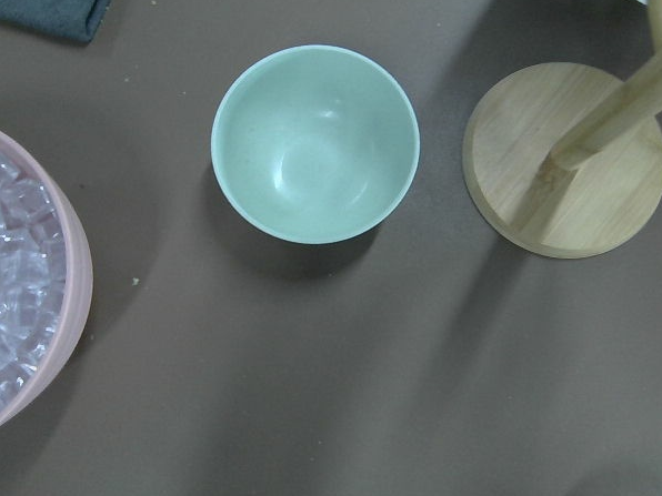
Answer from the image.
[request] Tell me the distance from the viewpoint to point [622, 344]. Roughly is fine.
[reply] 362 millimetres
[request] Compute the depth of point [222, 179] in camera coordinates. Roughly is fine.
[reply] 326 millimetres
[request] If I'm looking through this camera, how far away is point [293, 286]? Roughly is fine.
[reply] 370 millimetres
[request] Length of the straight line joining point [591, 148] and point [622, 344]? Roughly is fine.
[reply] 143 millimetres
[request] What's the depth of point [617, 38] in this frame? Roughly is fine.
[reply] 401 millimetres
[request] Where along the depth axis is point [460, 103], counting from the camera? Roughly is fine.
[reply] 392 millimetres
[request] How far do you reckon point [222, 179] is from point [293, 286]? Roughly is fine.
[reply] 94 millimetres
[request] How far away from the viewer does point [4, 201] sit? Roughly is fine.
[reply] 323 millimetres
